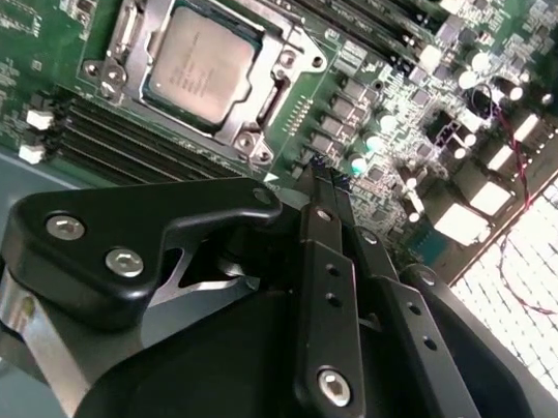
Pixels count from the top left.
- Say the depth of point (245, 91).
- I'd say 0.198m.
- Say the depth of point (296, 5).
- I'd say 0.183m.
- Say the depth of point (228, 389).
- I'd say 0.063m.
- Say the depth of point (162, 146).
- I'd say 0.219m.
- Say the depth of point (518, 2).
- I'd say 0.180m.
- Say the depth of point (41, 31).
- I'd say 0.195m.
